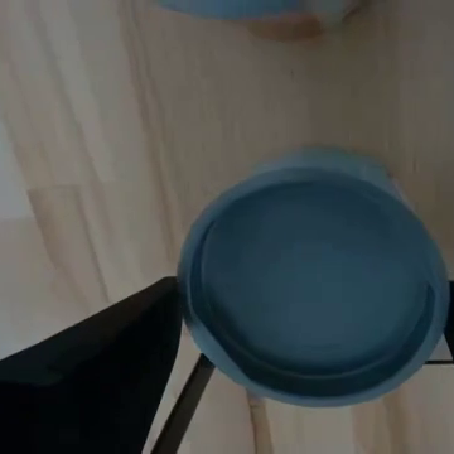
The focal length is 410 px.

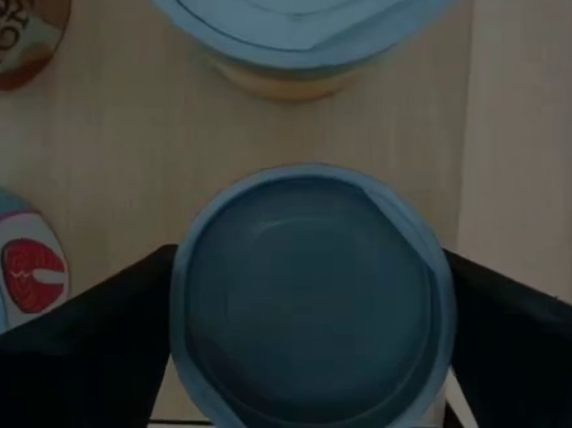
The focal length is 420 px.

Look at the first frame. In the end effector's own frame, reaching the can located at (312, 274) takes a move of 3 mm to the left, 9 mm up and 1 mm back.
